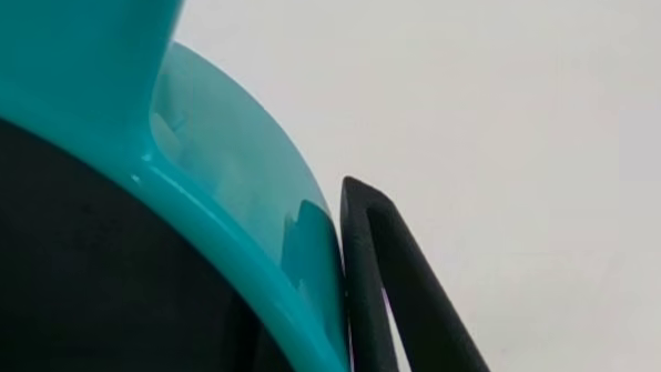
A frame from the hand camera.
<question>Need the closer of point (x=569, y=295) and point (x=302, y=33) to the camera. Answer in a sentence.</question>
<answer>Between point (x=569, y=295) and point (x=302, y=33), the lens is nearest to point (x=569, y=295).</answer>
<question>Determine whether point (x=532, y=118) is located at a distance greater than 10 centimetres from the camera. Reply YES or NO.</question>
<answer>YES</answer>
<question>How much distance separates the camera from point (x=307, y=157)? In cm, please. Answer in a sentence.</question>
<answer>The scene depth at point (x=307, y=157) is 27.8 centimetres.</answer>
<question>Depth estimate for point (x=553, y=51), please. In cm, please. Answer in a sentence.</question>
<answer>Seen from the camera, point (x=553, y=51) lies at a depth of 29.4 centimetres.</answer>
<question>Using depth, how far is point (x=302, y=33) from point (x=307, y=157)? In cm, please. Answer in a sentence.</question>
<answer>Point (x=307, y=157) lies at a distance from point (x=302, y=33) of about 5.7 centimetres.</answer>
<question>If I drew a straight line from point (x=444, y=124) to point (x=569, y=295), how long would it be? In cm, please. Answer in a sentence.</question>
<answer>The real-world distance between point (x=444, y=124) and point (x=569, y=295) is approximately 7.8 centimetres.</answer>
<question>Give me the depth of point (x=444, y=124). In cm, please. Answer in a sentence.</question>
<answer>Along the camera's viewing axis, point (x=444, y=124) is 28.3 centimetres out.</answer>
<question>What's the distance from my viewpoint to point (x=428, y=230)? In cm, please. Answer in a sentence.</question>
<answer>Relative to the camera, point (x=428, y=230) sits at a depth of 26.6 centimetres.</answer>
